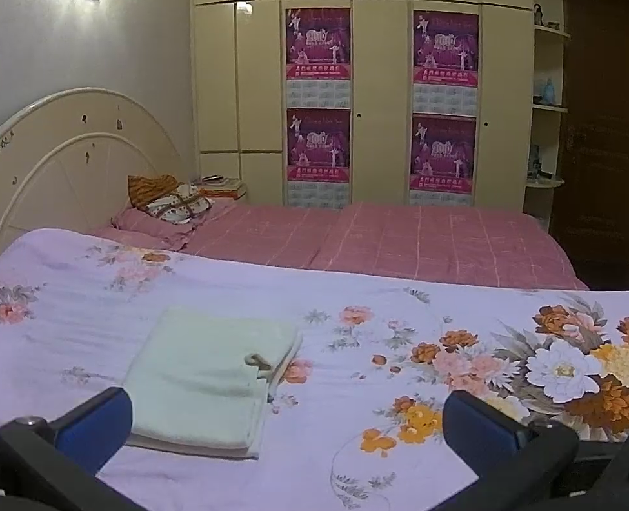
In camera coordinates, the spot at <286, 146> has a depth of 2.94 m.
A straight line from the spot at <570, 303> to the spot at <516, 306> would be 0.12 m long.
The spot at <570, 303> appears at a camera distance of 0.81 m.
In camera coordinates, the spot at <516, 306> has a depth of 0.81 m.
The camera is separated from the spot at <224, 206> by 2.55 m.
